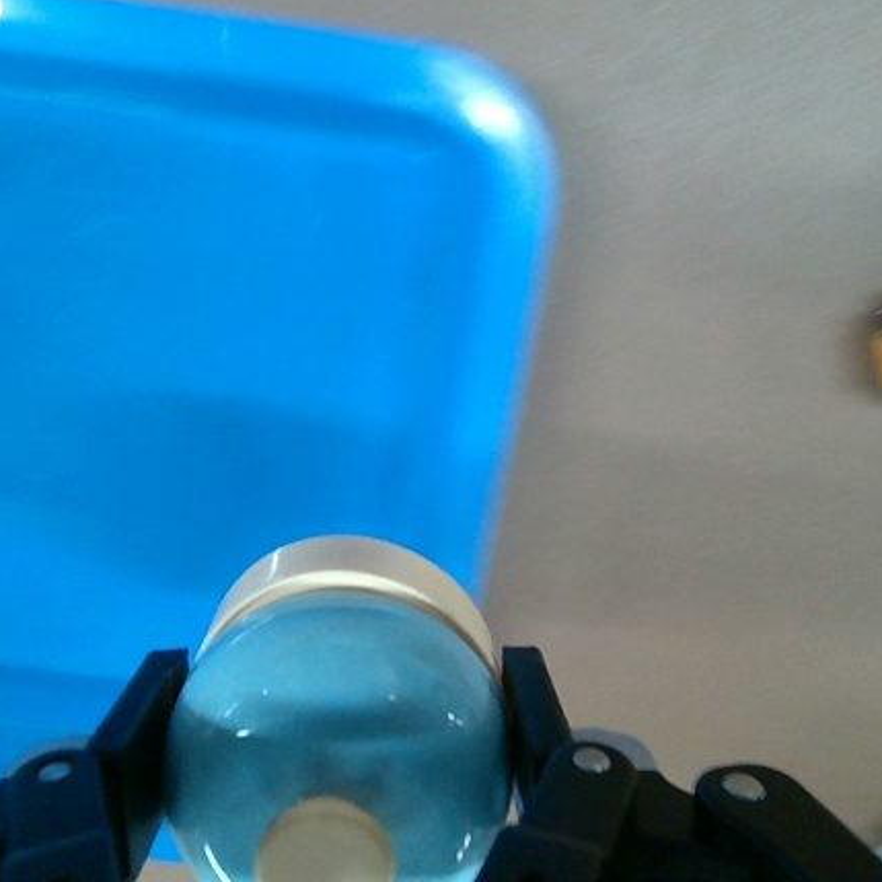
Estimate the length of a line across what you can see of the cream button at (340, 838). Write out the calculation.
Real size ≈ 1.8 cm
Opposite edges: (264, 838), (387, 838)
Size in the image = 387 - 264 = 123 px
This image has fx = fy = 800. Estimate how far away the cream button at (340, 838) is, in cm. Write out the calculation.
Distance = focal length · real size / size in the image = 800 · 1.8 / 123 = 11.7 cm
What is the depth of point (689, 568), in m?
0.266
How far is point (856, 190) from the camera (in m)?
0.224
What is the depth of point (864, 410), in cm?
24.6
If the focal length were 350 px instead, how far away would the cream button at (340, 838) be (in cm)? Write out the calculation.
Distance = focal length · real size / size in the image = 350 · 1.8 / 123 = 5.1 cm
